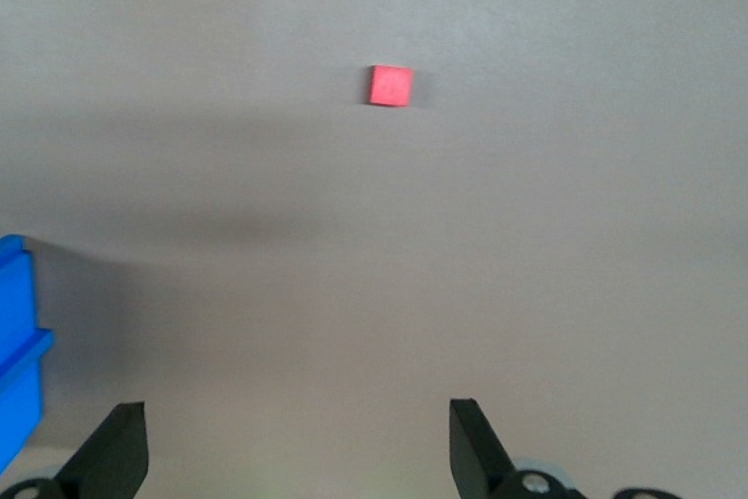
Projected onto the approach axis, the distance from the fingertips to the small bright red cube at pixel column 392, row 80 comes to 13 in.
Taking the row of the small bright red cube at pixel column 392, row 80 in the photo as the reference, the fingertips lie below it.
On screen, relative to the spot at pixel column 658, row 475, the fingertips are higher.
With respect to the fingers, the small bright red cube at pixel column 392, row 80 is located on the right.
